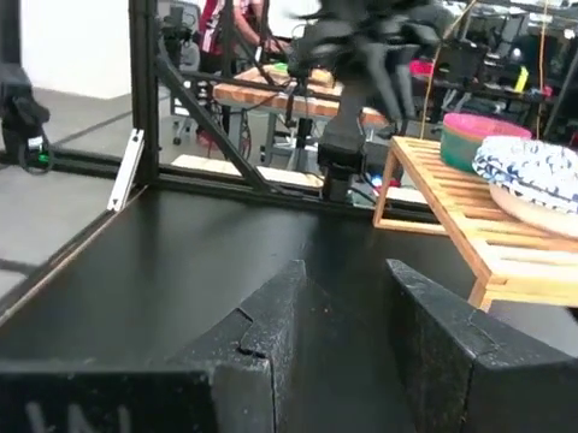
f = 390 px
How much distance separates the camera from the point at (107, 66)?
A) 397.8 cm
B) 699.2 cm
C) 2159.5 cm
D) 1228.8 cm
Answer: A)
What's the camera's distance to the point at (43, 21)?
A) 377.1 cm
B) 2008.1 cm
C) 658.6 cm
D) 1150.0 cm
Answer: A)
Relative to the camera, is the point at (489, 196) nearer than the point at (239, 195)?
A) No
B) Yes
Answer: B)
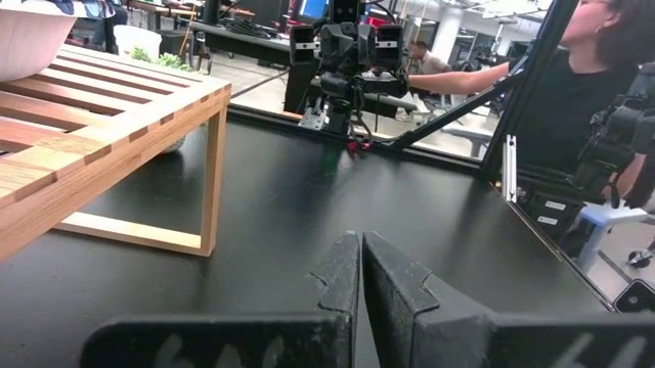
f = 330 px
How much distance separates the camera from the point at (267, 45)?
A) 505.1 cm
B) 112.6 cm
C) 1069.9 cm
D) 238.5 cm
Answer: B)
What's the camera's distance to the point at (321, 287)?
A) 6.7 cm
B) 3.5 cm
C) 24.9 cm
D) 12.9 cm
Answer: A)
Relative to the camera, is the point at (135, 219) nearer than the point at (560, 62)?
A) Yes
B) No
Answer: A)
